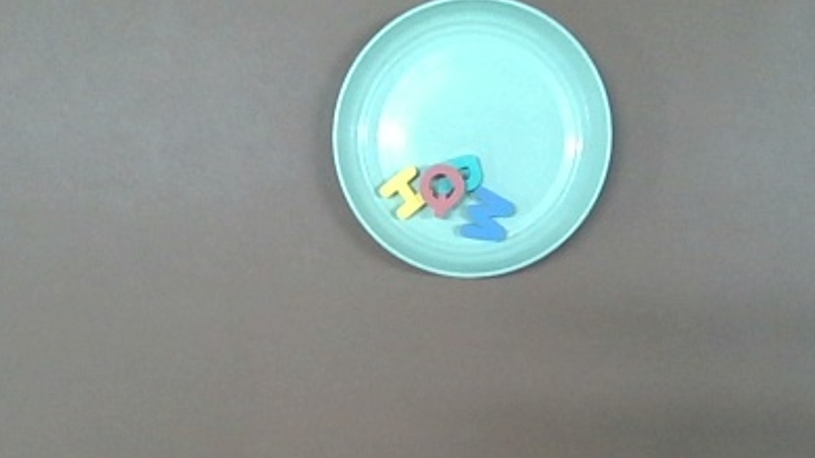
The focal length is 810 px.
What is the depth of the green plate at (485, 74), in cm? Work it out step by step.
Actual span ≈ 20.0 cm
Edges: (333, 136), (613, 136)
Apparent span = 613 − 333 = 280 px
Distance = focal length × actual span ÷ apparent span = 810 × 20.0 ÷ 280 = 57.9 cm
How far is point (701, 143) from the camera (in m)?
0.600
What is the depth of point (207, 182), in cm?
61.4
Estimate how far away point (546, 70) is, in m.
0.588
